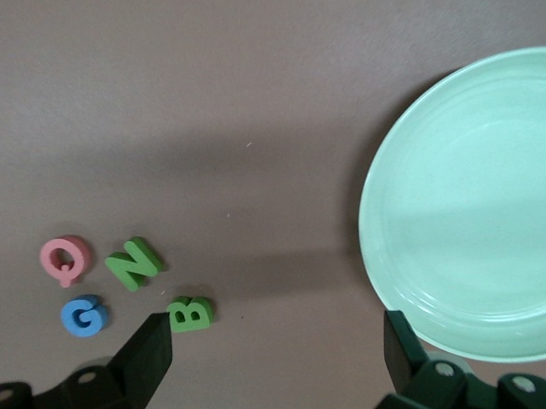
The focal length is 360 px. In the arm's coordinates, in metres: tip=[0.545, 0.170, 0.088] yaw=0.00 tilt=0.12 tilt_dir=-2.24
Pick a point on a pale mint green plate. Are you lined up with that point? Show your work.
Pale mint green plate: at (479, 210)
Where the gripper would land: (294, 242)
Error right in the image ~ 0.124 m
Error up in the image ~ 0.026 m
Image right, in the arm's axes = (cos(yaw), sin(yaw)) = (cos(0.00), sin(0.00)) = (1.000, 0.000)
Image up, in the arm's axes = (-sin(yaw), cos(yaw)) = (0.000, 1.000)
Move = error right * image right + error up * image up = 0.124 * (1.000, 0.000) + 0.026 * (0.000, 1.000) = (0.124, 0.026) m
Goal = tip + move = (0.545, 0.170) + (0.124, 0.026) = (0.669, 0.196) m
Distance to move = sqrt(0.124**2 + 0.026**2) = 0.127 m
Lined up (within 0.02 m)? 0.127 >= 0.02, so no
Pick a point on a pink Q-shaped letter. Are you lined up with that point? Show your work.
Pink Q-shaped letter: at (65, 273)
Where the gripper would land: (294, 242)
Error right in the image ~ -0.168 m
Error up in the image ~ -0.024 m
Image right, in the arm's axes = (cos(yaw), sin(yaw)) = (cos(0.00), sin(0.00)) = (1.000, 0.000)
Image up, in the arm's axes = (-sin(yaw), cos(yaw)) = (0.000, 1.000)
Move = error right * image right + error up * image up = -0.168 * (1.000, 0.000) + (-0.024) * (0.000, 1.000) = (-0.168, -0.024) m
Goal = tip + move = (0.545, 0.170) + (-0.168, -0.024) = (0.377, 0.146) m
Distance to move = sqrt((-0.168)**2 + (-0.024)**2) = 0.170 m
Lined up (within 0.02 m)? 0.170 >= 0.02, so no
